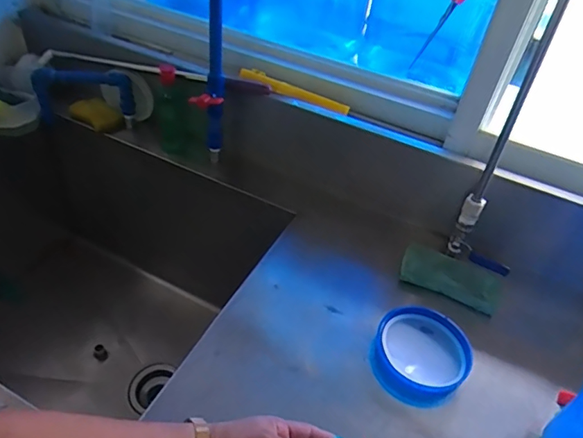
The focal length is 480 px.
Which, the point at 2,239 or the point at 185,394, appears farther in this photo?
the point at 2,239

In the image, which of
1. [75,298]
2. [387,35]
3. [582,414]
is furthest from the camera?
[75,298]

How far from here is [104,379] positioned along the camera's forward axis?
1.055m

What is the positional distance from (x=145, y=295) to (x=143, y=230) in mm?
188

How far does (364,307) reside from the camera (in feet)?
2.339

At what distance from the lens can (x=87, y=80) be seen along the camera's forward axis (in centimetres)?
88.7

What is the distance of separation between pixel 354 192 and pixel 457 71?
31.2cm

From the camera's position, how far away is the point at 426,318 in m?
0.685

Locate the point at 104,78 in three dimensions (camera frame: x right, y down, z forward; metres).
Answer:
(-0.350, -0.263, 0.886)

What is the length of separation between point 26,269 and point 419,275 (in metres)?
0.902

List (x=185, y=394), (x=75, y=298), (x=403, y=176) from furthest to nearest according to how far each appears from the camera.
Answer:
(x=75, y=298) → (x=403, y=176) → (x=185, y=394)

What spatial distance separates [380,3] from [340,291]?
58.6 cm

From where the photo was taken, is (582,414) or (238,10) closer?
(582,414)

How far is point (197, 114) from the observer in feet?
3.064

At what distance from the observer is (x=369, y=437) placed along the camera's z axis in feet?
1.875

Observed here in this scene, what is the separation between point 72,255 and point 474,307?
93.6 cm

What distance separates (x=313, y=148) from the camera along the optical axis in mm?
860

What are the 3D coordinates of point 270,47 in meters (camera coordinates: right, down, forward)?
(-0.040, -0.331, 0.919)

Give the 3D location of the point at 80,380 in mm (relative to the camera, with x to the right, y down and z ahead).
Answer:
(-452, 346, 1031)

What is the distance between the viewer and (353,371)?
0.630 metres

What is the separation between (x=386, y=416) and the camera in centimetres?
59.0

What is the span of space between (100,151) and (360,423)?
72.7cm
